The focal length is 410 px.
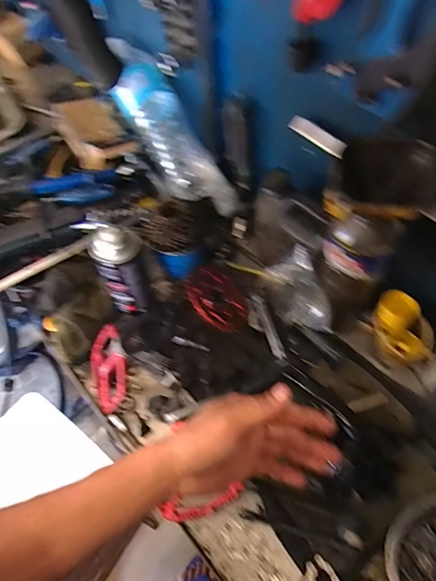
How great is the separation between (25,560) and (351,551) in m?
0.352

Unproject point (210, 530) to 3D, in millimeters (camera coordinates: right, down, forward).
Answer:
(-9, 301, 515)

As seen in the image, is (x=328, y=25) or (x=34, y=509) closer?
(x=34, y=509)

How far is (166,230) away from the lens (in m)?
0.630

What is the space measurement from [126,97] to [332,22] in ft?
1.266

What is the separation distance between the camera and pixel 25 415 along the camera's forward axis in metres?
0.999

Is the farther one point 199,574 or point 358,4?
point 199,574

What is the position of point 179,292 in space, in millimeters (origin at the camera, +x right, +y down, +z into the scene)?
(-61, 4, 648)

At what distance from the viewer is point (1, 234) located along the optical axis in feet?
2.106

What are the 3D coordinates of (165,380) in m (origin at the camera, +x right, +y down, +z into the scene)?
(-0.077, 0.133, 0.608)

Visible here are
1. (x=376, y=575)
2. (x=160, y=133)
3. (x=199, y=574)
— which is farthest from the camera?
(x=199, y=574)

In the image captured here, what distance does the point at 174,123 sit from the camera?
29.44 inches

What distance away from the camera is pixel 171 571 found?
1.194 metres

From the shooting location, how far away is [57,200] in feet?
2.229

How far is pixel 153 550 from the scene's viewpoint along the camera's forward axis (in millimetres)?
1240

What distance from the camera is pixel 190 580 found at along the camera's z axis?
1.168 meters

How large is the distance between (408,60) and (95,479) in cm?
47.4

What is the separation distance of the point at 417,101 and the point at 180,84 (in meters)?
0.429

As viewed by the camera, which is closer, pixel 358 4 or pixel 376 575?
pixel 358 4

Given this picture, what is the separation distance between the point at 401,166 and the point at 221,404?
294mm

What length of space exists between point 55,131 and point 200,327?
1.612 feet

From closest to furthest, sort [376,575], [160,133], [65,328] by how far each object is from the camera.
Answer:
[376,575], [65,328], [160,133]

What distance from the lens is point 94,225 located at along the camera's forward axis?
2.213 ft
